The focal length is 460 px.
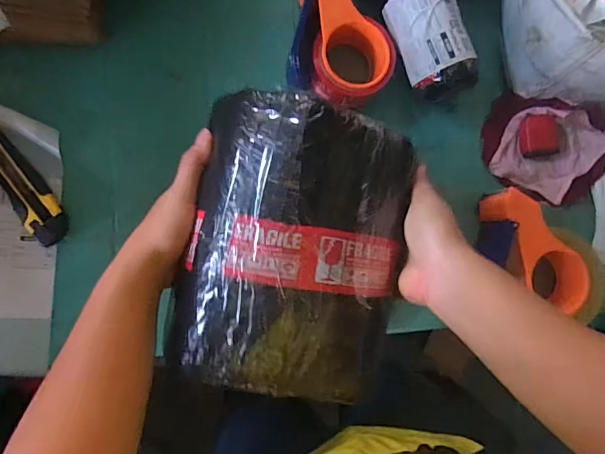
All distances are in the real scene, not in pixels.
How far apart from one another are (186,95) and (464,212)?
372mm

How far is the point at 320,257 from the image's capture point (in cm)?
34.4

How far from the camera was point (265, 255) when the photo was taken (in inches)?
13.23

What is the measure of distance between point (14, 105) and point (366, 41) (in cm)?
39.1

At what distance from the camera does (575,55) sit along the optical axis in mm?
460

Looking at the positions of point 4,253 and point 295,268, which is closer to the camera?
point 295,268

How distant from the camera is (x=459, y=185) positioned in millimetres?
569

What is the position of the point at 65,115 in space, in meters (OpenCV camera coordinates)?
(-0.260, -0.123, 0.507)

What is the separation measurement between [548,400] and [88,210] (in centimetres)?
47.3

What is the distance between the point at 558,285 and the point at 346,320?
0.330m

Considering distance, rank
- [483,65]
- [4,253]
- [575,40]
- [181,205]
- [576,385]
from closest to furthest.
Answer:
[576,385]
[181,205]
[575,40]
[4,253]
[483,65]

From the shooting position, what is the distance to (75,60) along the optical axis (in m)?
0.503

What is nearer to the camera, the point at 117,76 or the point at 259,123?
the point at 259,123

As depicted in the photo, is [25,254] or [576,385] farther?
[25,254]

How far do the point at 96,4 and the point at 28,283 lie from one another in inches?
12.04

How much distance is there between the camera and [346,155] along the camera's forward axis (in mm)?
343

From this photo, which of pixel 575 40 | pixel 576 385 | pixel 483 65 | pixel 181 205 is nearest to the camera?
pixel 576 385

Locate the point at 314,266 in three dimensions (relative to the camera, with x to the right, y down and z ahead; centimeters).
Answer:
(0.9, 2.9, 34.3)

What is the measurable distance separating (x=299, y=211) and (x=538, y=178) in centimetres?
37.8

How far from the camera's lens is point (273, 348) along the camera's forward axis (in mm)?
338

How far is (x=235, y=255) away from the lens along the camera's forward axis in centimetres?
34.0

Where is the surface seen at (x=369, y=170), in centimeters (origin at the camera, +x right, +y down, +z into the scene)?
(5.2, -4.4, 35.3)

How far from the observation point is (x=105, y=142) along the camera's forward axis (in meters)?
0.528
